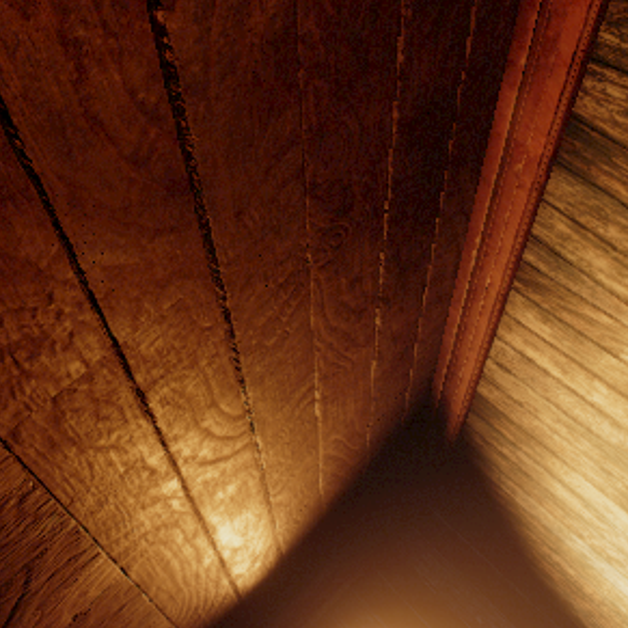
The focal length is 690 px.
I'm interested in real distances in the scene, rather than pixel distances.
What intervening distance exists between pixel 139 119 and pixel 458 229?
1846mm

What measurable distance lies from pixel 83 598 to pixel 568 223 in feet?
6.97

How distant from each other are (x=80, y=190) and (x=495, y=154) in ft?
5.60

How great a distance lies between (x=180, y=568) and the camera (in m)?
2.90

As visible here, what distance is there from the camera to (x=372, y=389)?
330cm

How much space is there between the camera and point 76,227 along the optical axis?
1.25 m

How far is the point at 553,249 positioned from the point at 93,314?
191cm

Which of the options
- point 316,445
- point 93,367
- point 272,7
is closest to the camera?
point 272,7

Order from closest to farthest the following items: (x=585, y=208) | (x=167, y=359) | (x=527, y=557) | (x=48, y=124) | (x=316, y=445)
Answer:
(x=48, y=124)
(x=167, y=359)
(x=585, y=208)
(x=316, y=445)
(x=527, y=557)

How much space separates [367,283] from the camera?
2485 mm

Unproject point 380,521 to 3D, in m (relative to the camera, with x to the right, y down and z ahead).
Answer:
(0.41, 1.41, 5.25)

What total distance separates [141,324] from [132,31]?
29.5 inches

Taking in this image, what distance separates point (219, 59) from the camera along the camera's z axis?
125 centimetres

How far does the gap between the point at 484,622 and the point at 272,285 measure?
383 centimetres

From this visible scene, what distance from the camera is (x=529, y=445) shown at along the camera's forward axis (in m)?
3.92

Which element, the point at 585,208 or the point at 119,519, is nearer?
the point at 119,519

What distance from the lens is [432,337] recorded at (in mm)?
3500

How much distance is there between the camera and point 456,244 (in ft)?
9.57

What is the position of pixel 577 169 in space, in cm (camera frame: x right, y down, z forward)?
(85, -50, 242)

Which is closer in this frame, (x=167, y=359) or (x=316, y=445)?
(x=167, y=359)

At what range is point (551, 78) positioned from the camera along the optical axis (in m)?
2.12

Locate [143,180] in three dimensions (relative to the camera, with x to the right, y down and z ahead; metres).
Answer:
(-0.34, -0.27, 1.30)

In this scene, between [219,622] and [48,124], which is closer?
[48,124]
